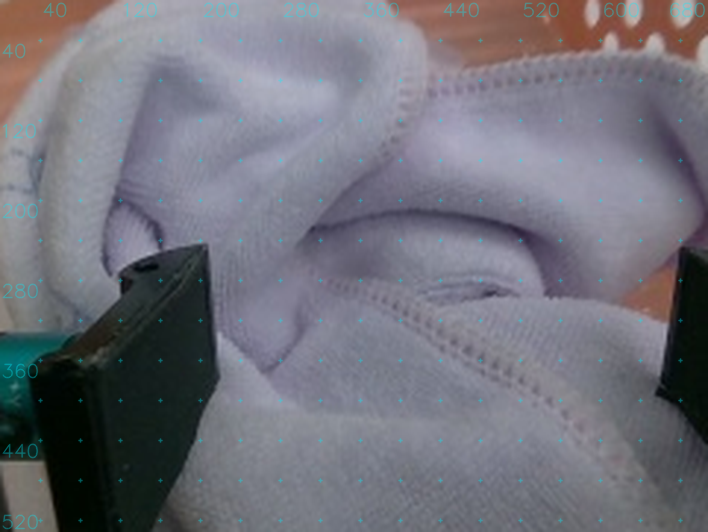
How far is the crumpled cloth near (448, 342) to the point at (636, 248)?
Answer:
roughly 55 mm
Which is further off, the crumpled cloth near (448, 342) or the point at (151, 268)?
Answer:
the crumpled cloth near (448, 342)
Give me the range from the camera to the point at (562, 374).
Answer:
roughly 112 mm
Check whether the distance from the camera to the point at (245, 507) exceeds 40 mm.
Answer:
yes
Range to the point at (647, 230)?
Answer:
roughly 138 mm
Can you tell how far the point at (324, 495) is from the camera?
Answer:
roughly 93 mm
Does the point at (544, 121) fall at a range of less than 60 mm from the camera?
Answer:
no
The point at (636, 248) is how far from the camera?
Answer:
roughly 139 mm
